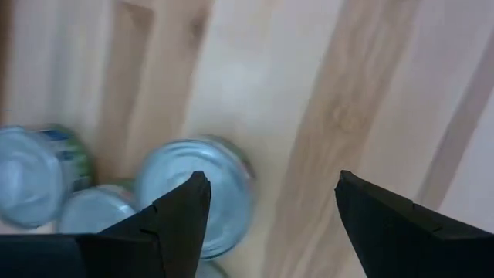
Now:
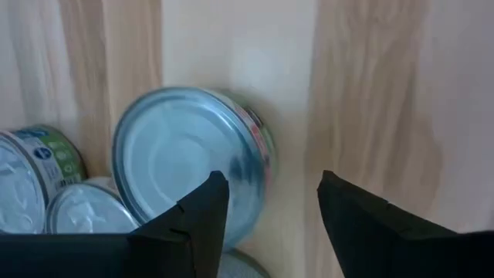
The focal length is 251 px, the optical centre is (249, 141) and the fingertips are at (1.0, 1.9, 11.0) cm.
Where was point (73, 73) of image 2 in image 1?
[105, 94]
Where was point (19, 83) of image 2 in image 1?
[50, 87]
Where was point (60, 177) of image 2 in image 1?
[75, 177]
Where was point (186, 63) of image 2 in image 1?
[207, 115]
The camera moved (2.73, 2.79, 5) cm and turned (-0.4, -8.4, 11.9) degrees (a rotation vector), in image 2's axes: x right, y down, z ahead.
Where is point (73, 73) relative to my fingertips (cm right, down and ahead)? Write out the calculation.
Match in image 1: (105, 94)
Lens distortion: small
Corrected for the turn = (105, 94) rotated by (0.4, 8.4, -11.9) degrees = (144, 121)
Parallax in x = 144 − 73 = 71 px
Pixels from centre = 144 − 249 = -105 px
Depth = (focal length × move right − pixels from centre × move ahead) ÷ parallax = (251 × 2.73 − (-105) × 5) ÷ 71 = (685.23 − (-525)) ÷ 71 = 1210.23 ÷ 71 = 17.0 cm
Right of the camera ≈ -12.1 cm
Down from the camera ≈ -4.7 cm
From the fingertips = (right, down, depth) − fingertips = (-12.1, -4.7, 17.0) − (1.0, 1.9, 11.0) = (-13.1, -6.6, 6.0) cm
Would the fingertips close on that exact spot? no
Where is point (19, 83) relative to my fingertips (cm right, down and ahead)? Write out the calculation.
Match in image 1: (50, 87)
Lens distortion: small
Corrected for the turn = (50, 87) rotated by (0.4, 8.4, -11.9) degrees = (98, 125)
Parallax in x = 98 − 19 = 79 px
Pixels from centre = 98 − 249 = -151 px
Depth = (focal length × move right − pixels from centre × move ahead) ÷ parallax = (251 × 2.73 − (-151) × 5) ÷ 79 = (685.23 − (-755)) ÷ 79 = 1440.23 ÷ 79 = 18.2 cm
Right of the camera ≈ -16.9 cm
Down from the camera ≈ -4.3 cm
From the fingertips = (right, down, depth) − fingertips = (-16.9, -4.3, 18.2) − (1.0, 1.9, 11.0) = (-17.9, -6.2, 7.2) cm
Would the fingertips close on that exact spot? no
